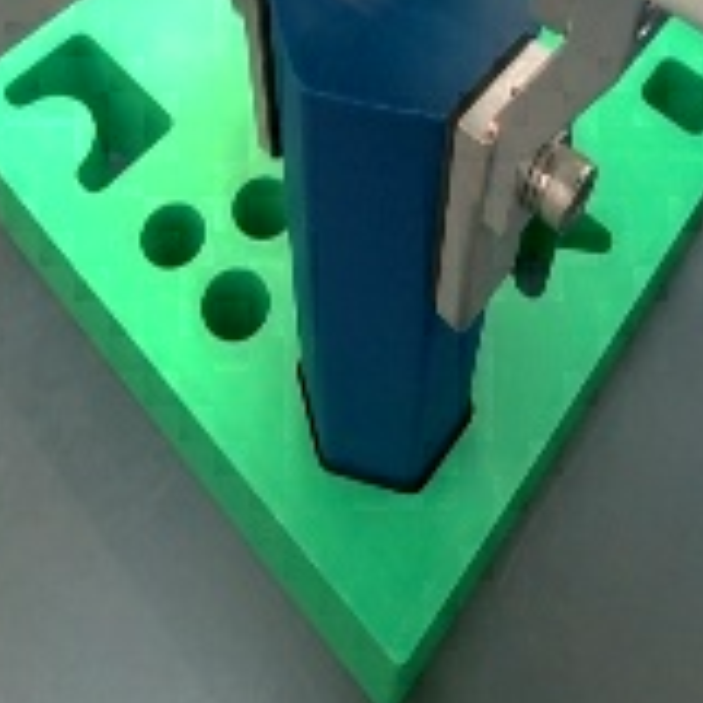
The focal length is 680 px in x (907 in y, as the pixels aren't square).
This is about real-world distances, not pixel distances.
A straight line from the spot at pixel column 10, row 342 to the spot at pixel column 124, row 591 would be 9.2 centimetres long.
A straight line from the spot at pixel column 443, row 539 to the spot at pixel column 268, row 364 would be 6.3 centimetres long.
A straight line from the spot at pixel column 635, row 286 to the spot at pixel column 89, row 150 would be 18.7 centimetres long.
